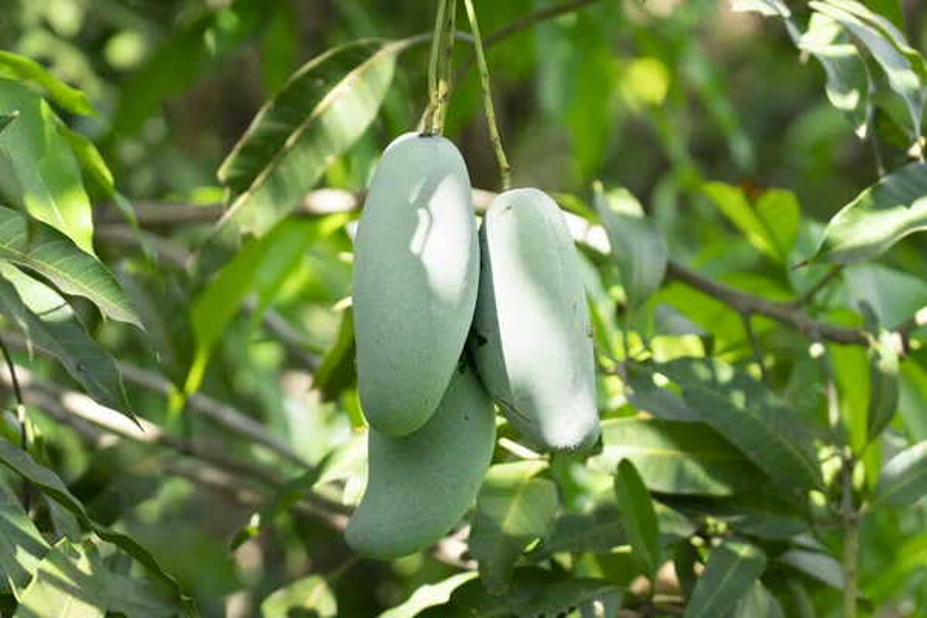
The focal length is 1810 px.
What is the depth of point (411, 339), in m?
0.750
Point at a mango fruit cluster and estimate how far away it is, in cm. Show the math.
Location: (458, 340)
Opposite edges: (439, 538), (451, 142)
Span in the image = √((451 - 439)² + (538 - 142)²) = 396 px
Real span ≈ 17.0 cm
Distance = focal length × real span / span in the image = 1810 × 17.0 / 396 = 77.7 cm
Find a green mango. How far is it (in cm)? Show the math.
Location: (411, 281)
Opposite edges: (399, 433), (430, 136)
Span in the image = √((430 - 399)² + (433 - 136)²) = 299 px
Real span ≈ 12.5 cm
Distance = focal length × real span / span in the image = 1810 × 12.5 / 299 = 75.7 cm
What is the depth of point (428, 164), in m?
0.786
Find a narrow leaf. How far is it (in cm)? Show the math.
Location: (300, 138)
Opposite edges: (200, 264), (380, 40)
Span in the image = √((380 - 200)² + (264 - 40)²) = 287 px
Real span ≈ 16.6 cm
Distance = focal length × real span / span in the image = 1810 × 16.6 / 287 = 104.7 cm
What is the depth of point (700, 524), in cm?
104.4
